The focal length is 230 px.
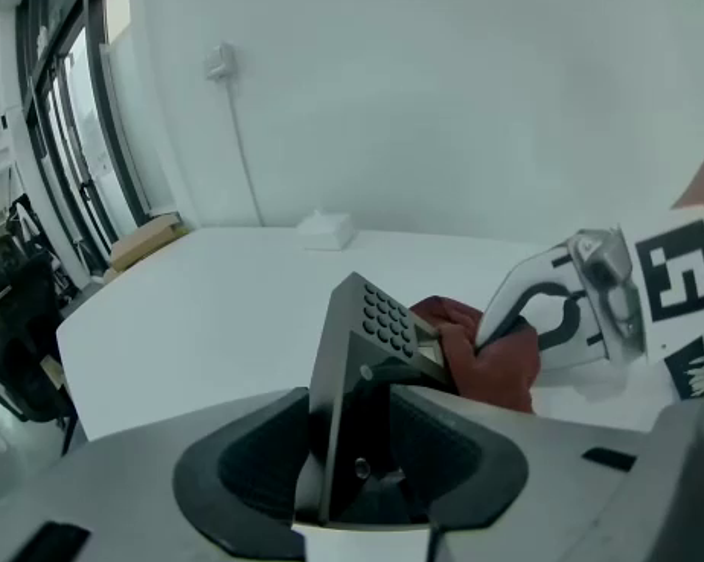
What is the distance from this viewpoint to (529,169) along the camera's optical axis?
15.04 inches

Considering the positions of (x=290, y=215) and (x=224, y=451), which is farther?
(x=290, y=215)

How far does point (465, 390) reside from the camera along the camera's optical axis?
15.9 centimetres

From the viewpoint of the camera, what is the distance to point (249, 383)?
23.0 cm

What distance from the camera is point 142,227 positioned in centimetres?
71.0

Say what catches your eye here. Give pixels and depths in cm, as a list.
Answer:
- cloth (486, 351): 16.6 cm

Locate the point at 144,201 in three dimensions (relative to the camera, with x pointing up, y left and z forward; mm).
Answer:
(532, 1382, 1164)

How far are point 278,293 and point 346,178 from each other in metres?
0.333

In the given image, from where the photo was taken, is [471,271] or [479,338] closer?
[479,338]

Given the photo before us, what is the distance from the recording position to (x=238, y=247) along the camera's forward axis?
54.5 centimetres

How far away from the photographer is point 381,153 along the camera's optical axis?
47.0cm

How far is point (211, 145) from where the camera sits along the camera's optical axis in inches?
22.44

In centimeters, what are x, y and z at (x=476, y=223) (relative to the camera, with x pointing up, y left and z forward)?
(13.3, -28.5, 48.5)

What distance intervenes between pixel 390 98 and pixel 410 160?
0.139 meters

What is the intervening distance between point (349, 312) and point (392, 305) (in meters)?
0.033

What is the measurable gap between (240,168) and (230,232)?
0.197 m

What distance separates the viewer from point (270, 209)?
2.121ft

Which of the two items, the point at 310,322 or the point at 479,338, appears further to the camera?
the point at 310,322
